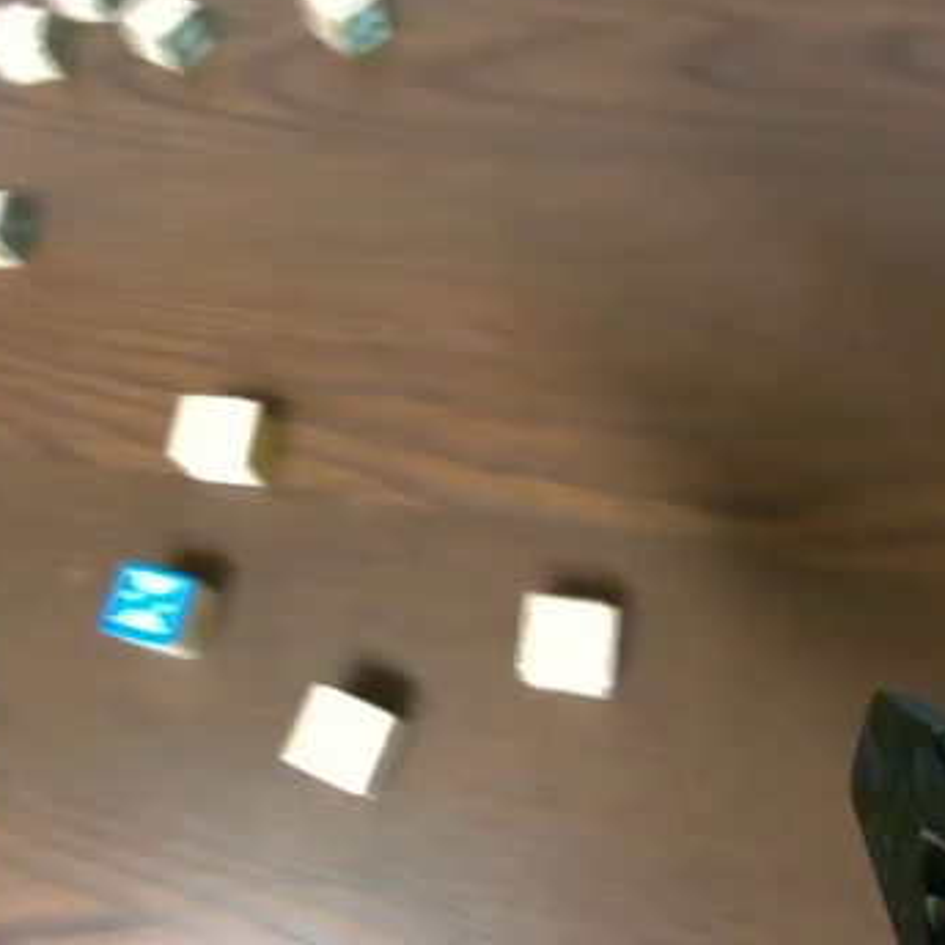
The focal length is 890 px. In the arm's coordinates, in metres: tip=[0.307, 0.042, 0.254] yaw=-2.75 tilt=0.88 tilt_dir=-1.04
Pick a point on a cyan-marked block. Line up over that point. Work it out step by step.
Cyan-marked block: at (163, 605)
Spot straight below the gripper: (517, 836)
Offset right in the image: about -0.133 m
Offset up in the image: about 0.083 m
Image right, in the arm's axes = (cos(yaw), sin(yaw)) = (cos(-2.75), sin(-2.75)) = (-0.924, -0.382)
Image up, in the arm's axes = (-sin(yaw), cos(yaw)) = (0.382, -0.924)
Move = offset right * image right + offset up * image up = -0.133 * (-0.924, -0.382) + 0.083 * (0.382, -0.924) = (0.155, -0.026) m
Goal = tip + move = (0.307, 0.042) + (0.155, -0.026) = (0.462, 0.016) m
Length of the move = sqrt(0.155^2 + (-0.026)^2) = 0.157 m
Lined up to begin with (within 0.02 m)? 0.157 >= 0.02, so no
